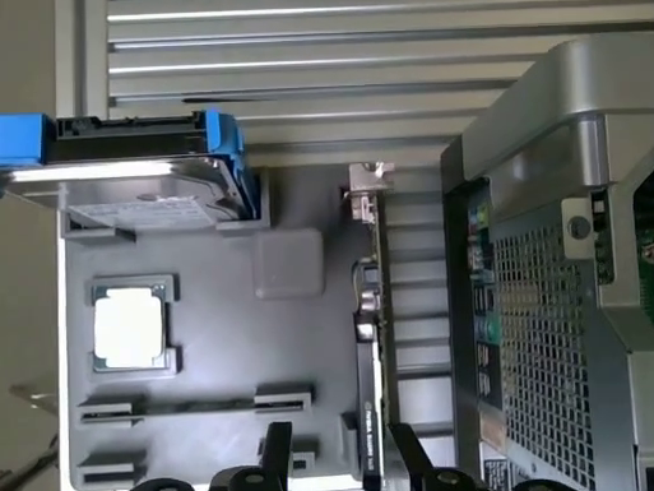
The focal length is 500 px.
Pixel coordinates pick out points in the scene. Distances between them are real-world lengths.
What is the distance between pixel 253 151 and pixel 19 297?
110.4cm

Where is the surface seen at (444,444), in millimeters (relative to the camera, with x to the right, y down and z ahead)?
(78, 133, 338)

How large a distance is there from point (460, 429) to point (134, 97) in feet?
1.041

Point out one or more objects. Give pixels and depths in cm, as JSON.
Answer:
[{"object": "gpu", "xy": [370, 361], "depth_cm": 25.8}, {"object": "tray", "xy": [216, 336], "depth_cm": 32.6}]

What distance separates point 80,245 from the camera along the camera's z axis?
32.4 centimetres

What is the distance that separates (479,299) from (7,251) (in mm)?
1240

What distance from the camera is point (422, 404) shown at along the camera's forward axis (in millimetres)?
341

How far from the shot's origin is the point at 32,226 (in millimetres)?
1199

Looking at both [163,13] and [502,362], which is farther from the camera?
[163,13]

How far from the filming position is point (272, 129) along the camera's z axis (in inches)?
13.81

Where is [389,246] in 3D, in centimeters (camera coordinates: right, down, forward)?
(4.3, 0.1, 34.9)

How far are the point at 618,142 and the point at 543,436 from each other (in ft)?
0.465

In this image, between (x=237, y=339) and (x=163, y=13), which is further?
(x=163, y=13)

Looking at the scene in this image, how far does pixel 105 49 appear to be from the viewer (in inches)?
13.82

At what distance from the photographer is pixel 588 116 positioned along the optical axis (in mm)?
194

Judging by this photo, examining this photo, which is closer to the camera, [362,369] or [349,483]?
[362,369]

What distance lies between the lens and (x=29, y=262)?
1.190 metres

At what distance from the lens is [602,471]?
7.76 inches
